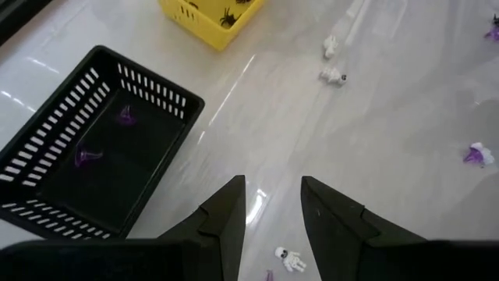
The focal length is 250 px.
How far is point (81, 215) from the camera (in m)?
0.230
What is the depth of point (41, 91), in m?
0.257
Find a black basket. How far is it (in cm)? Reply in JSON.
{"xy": [118, 114], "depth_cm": 26.3}
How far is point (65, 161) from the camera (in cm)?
23.9
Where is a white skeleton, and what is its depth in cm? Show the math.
Location: (331, 74)
Edge pixels: (324, 69), (344, 84)
Apparent span = sqrt((344 - 324)^2 + (84 - 69)^2) = 25 px
Real span: about 3.4 cm
Distance = focal length * real span / apparent span = 250 * 3.4 / 25 = 34.0 cm
